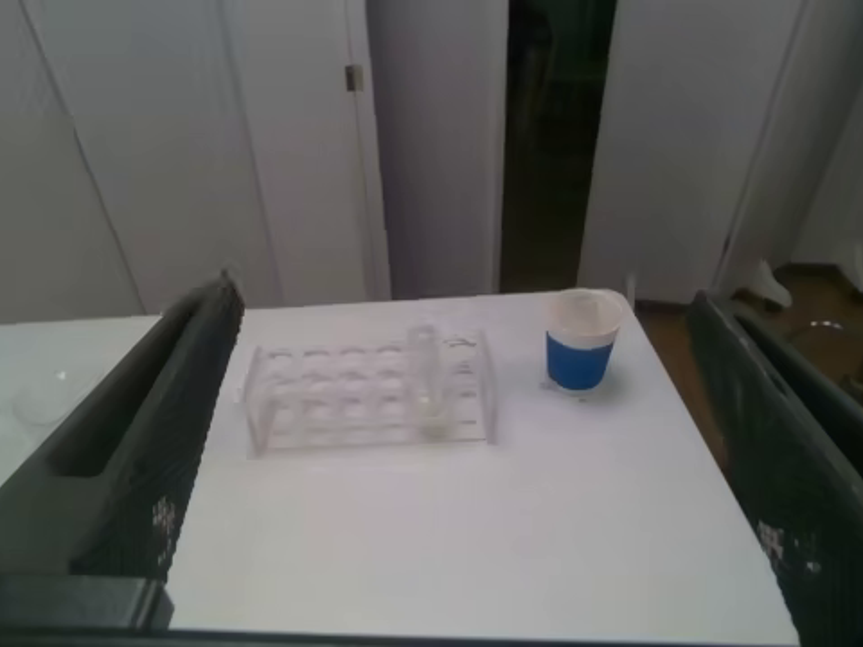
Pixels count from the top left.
I need the width of the blue-banded white paper cup located at (588, 311). A rough figure will do.
Answer: 0.06 m.
Okay, and how long is the blue-banded white paper cup located at (588, 311)? A rough figure will do.
Answer: 0.10 m.
